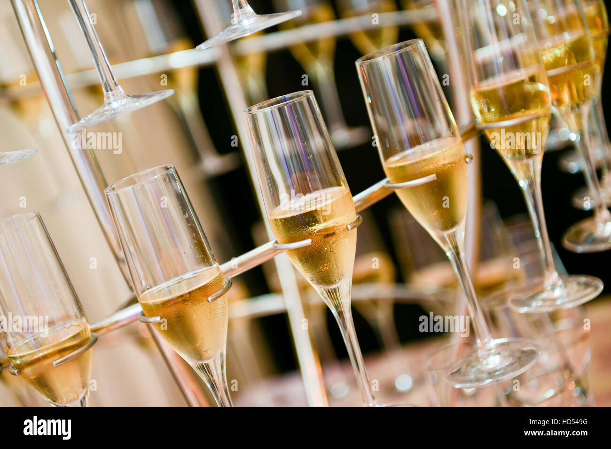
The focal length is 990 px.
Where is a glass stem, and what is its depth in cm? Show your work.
Position in the image: (539, 220)
Edge pixels: (528, 160), (552, 288)
Span in pixels = sqrt((552 - 528)**2 + (288 - 160)**2) = 130 px
Physical span ~ 8.8 cm
Depth = focal length * physical span / span in pixels = 990 * 8.8 / 130 = 67.0 cm
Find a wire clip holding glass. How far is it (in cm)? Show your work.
Position in the image: (209, 298)
Edge pixels: (140, 321), (231, 284)
Span in pixels = sqrt((231 - 140)**2 + (321 - 284)**2) = 98 px
Physical span ~ 5.7 cm
Depth = focal length * physical span / span in pixels = 990 * 5.7 / 98 = 57.6 cm
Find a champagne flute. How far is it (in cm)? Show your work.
Position in the image: (444, 193)
Edge pixels: (388, 49), (498, 379)
Span in pixels = sqrt((498 - 388)**2 + (379 - 49)**2) = 348 px
Physical span ~ 20.8 cm
Depth = focal length * physical span / span in pixels = 990 * 20.8 / 348 = 59.2 cm
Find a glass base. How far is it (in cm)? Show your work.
Position in the image: (120, 108)
Edge pixels: (67, 129), (173, 89)
Span in pixels = sqrt((173 - 67)**2 + (129 - 89)**2) = 113 px
Physical span ~ 6.9 cm
Depth = focal length * physical span / span in pixels = 990 * 6.9 / 113 = 60.5 cm
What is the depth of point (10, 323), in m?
0.581
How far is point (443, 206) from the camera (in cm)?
60.5
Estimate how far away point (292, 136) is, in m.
0.553
